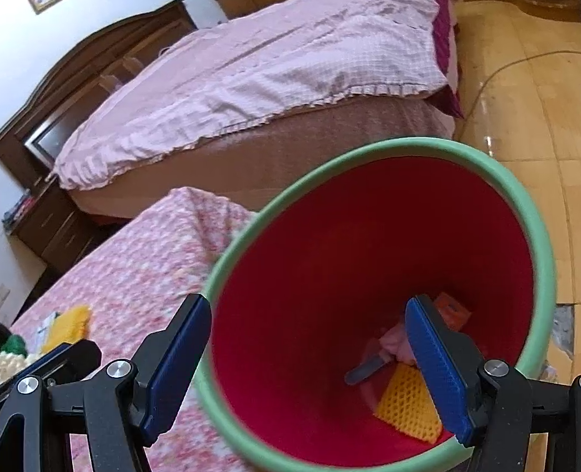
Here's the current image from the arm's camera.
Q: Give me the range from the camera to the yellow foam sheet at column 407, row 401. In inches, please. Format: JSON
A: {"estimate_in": 13.5}
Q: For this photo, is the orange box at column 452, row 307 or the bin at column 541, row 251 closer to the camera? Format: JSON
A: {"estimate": "bin"}
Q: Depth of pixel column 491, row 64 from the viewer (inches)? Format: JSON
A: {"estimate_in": 50.7}
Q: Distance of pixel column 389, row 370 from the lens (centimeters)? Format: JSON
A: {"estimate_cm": 38.2}
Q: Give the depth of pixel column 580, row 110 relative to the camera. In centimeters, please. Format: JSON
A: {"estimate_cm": 86.6}
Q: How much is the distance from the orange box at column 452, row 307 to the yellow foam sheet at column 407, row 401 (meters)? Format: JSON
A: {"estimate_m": 0.119}
